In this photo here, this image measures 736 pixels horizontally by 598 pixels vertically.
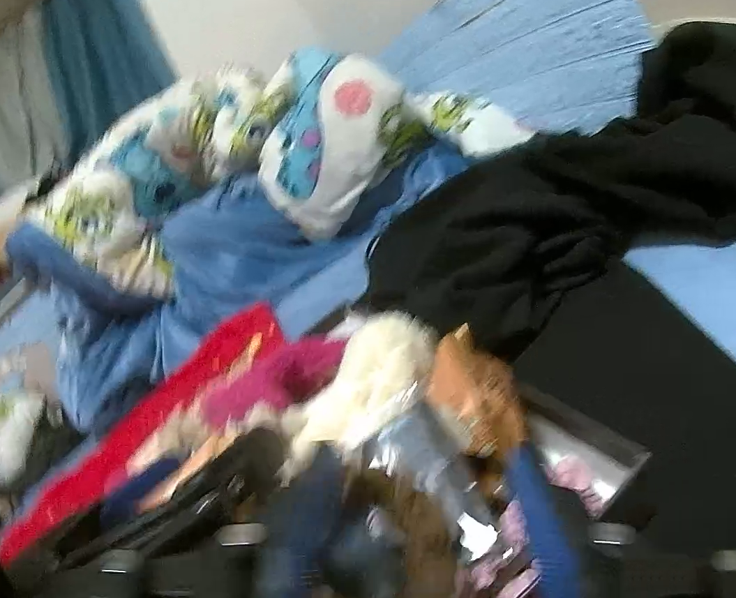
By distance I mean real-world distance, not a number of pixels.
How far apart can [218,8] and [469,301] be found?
56.95 inches

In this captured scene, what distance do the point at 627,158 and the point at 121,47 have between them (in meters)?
2.161

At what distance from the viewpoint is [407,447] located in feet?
0.492

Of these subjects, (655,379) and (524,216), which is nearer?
(655,379)

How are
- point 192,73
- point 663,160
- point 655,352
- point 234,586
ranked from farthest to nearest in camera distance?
point 192,73 → point 663,160 → point 655,352 → point 234,586

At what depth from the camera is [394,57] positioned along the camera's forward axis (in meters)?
0.988

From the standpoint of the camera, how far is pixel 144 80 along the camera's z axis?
1.604m

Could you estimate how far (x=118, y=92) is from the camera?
1584 millimetres

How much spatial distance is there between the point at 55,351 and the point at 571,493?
4.933ft

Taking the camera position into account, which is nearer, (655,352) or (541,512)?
(541,512)

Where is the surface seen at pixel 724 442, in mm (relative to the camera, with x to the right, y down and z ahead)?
(141, 55, 120)

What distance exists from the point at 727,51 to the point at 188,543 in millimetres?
473

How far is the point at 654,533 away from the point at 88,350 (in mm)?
987

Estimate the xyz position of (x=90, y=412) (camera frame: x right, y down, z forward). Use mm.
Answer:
(-588, 214, 739)

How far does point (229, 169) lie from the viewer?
102.8cm

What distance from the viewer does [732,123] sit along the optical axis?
0.802ft

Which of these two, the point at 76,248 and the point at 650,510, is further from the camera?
the point at 76,248

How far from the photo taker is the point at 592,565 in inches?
2.38

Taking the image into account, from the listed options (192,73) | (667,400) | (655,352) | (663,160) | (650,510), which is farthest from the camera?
(192,73)

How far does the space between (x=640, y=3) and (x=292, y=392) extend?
646 millimetres

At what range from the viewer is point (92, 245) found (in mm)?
751

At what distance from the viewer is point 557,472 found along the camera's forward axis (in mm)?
131

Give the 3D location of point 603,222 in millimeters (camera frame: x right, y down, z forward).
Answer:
(176, -62, 287)
